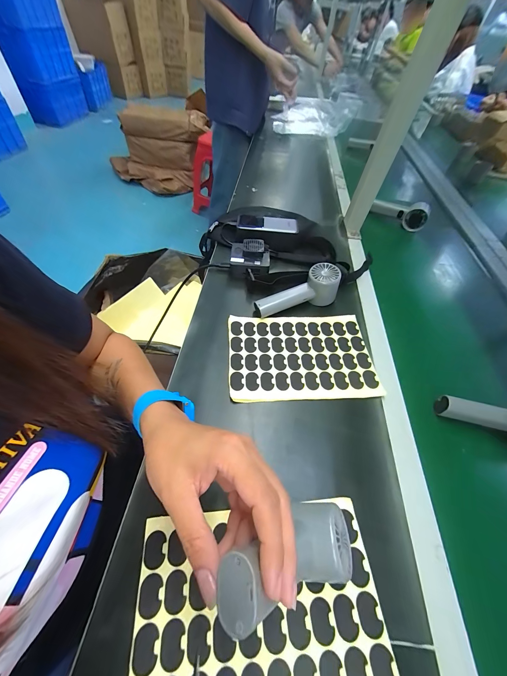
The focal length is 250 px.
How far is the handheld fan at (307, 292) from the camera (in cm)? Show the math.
Edge pixels: (258, 317), (338, 267)
True size ≈ 16.8 cm
Apparent size = √((338 − 258)² + (317 − 267)²) = 94 px
Depth = focal length × true size ÷ apparent size = 250 × 16.8 ÷ 94 = 44.7 cm
